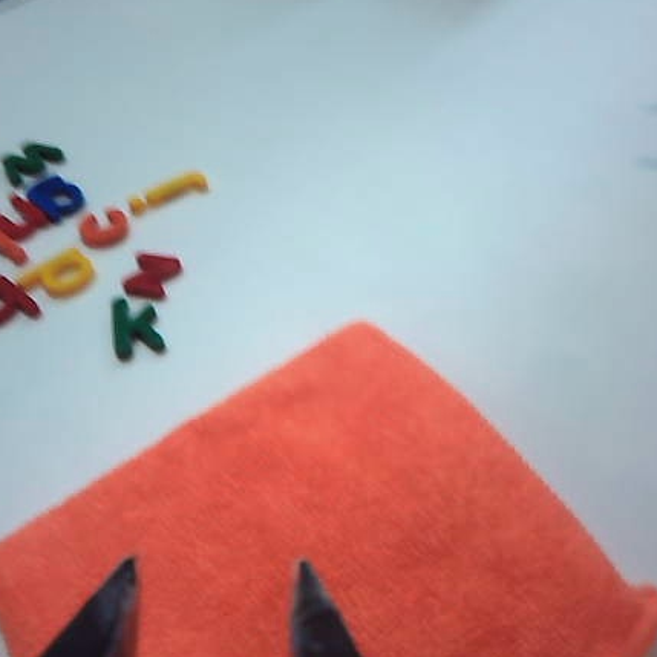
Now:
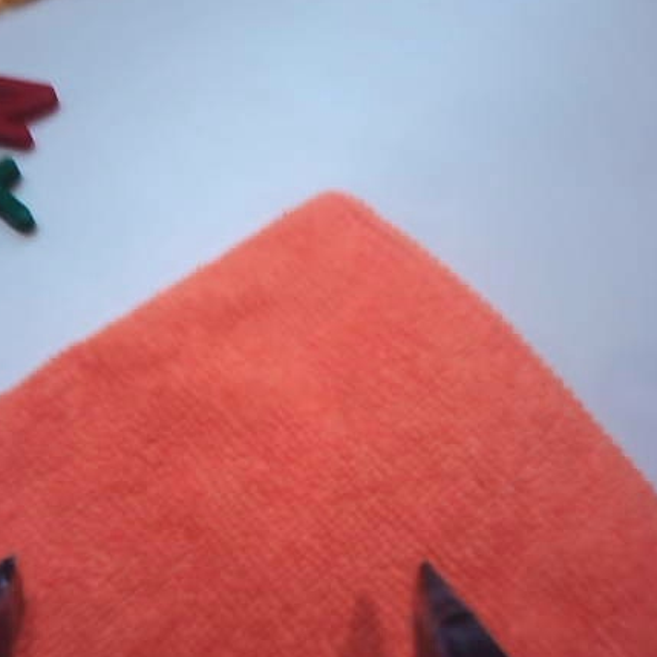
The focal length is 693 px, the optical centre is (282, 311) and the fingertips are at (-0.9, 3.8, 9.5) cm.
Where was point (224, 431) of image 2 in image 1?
[282, 469]
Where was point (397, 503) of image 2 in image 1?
[389, 510]
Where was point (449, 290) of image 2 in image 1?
[432, 382]
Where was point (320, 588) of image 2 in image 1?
[339, 561]
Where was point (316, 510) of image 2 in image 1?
[338, 515]
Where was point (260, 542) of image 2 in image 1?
[303, 535]
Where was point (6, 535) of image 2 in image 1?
[148, 530]
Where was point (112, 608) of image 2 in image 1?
[211, 575]
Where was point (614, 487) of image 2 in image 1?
[536, 506]
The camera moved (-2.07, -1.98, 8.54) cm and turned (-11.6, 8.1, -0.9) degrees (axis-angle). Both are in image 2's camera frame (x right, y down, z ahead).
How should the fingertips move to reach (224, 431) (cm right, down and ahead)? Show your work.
Match in image 1: (282, 469)
Lens distortion: small
Without the rotation = (282, 469) rotated by (11.6, -8.1, 0.9) degrees = (183, 326)
Disparity in y = 326 - 431 = -105 px
Pixels from centre = 326 - 311 = 15 px
Depth = (focal length · move down - pixels from centre · move ahead) / disparity = (693 · (-1.98) - 15 · 8.54) / (-105) = (-1372.14 - 128.1) / (-105) = -1500.24 / (-105) = 14.3 cm
Right of the camera = (x - centre x) · depth / focal length = (224 - 282) · 14.3 / 693 = -1.2 cm
Down from the camera = (y - centre y) · depth / focal length = (431 - 311) · 14.3 / 693 = 2.5 cm
From the fingertips = (right, down, depth) - fingertips = (-1.2, 2.5, 14.3) - (-0.9, 3.8, 9.5) = (-0.3, -1.3, 4.8) cm
If I closed now, would that point be between the fingertips? no
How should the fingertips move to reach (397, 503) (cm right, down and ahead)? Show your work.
Match in image 1: (389, 510)
Lens distortion: small
Without the rotation = (389, 510) rotated by (11.6, -8.1, 0.9) degrees = (286, 364)
Disparity in y = 364 - 503 = -139 px
Pixels from centre = 364 - 311 = 53 px
Depth = (focal length · move down - pixels from centre · move ahead) / disparity = (693 · (-1.98) - 53 · 8.54) / (-139) = (-1372.14 - 452.62) / (-139) = -1824.76 / (-139) = 13.1 cm
Right of the camera = (x - centre x) · depth / focal length = (397 - 282) · 13.1 / 693 = 2.2 cm
Down from the camera = (y - centre y) · depth / focal length = (503 - 311) · 13.1 / 693 = 3.6 cm
From the fingertips = (right, down, depth) - fingertips = (2.2, 3.6, 13.1) - (-0.9, 3.8, 9.5) = (3.1, -0.2, 3.6) cm
If I closed now, would that point be between the fingertips? no
